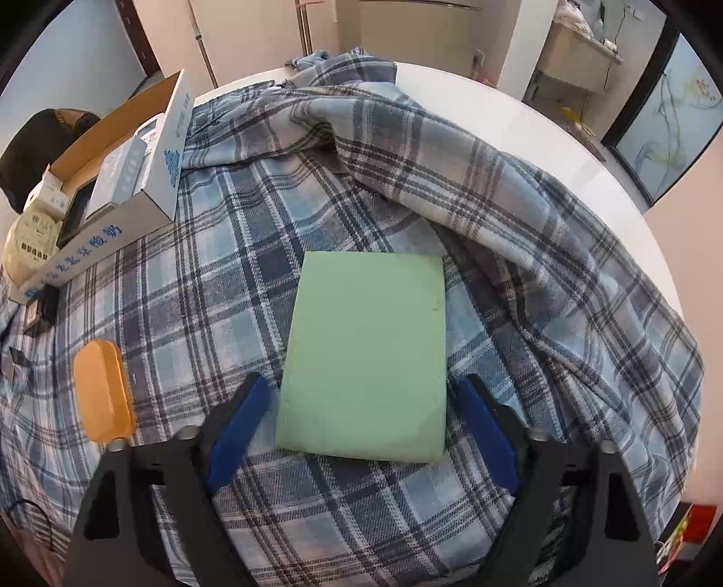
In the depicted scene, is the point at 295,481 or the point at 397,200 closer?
the point at 295,481

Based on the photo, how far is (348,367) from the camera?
11.5 centimetres

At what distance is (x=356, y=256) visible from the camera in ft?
0.442

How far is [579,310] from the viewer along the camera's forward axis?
10.0 centimetres

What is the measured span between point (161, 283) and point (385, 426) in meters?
0.149

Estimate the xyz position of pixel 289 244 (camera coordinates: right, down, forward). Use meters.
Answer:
(-0.038, -0.031, 0.142)

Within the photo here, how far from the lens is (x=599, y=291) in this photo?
9.4 centimetres

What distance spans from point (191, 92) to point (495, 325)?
33.1 cm

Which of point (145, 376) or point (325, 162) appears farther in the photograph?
point (325, 162)

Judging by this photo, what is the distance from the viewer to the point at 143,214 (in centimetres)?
13.0

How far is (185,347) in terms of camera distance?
125 mm

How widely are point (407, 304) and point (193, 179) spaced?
0.177m

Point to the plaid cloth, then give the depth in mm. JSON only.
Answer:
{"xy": [520, 217], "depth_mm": 105}

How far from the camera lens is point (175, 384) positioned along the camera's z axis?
0.387 feet

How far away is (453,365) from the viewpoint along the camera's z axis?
120 millimetres

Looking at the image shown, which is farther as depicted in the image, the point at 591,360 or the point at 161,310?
the point at 161,310

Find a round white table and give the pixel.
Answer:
(601, 176)

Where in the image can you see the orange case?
(102,391)

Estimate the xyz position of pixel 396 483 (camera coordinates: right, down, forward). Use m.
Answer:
(0.016, 0.081, 0.103)
